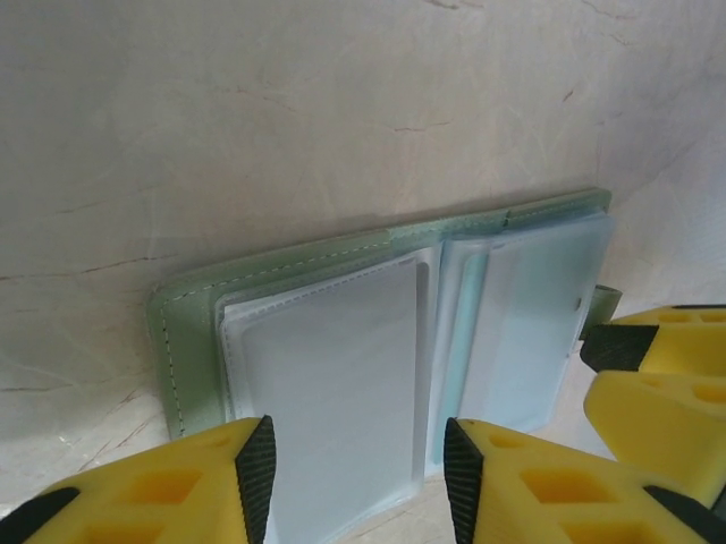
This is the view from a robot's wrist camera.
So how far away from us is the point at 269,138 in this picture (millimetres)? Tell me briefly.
89 mm.
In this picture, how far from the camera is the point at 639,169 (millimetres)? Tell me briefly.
173 mm from the camera.
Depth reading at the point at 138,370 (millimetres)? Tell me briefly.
Estimated at 94 mm.
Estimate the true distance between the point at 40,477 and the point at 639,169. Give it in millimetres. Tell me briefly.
Just about 212 mm.
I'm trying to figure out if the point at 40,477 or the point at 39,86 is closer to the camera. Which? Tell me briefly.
Going with the point at 39,86.
